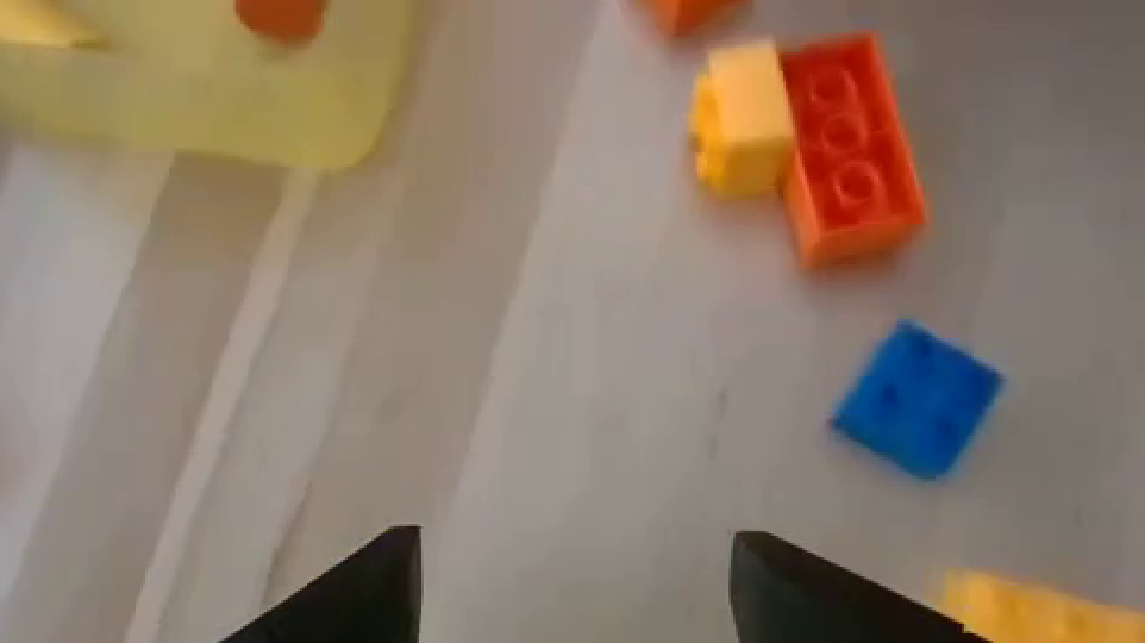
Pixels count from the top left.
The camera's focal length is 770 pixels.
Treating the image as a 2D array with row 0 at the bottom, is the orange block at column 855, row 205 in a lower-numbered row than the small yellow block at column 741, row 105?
yes
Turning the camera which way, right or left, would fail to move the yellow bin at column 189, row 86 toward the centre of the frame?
right
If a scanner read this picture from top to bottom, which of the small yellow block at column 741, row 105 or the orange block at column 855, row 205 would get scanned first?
the small yellow block
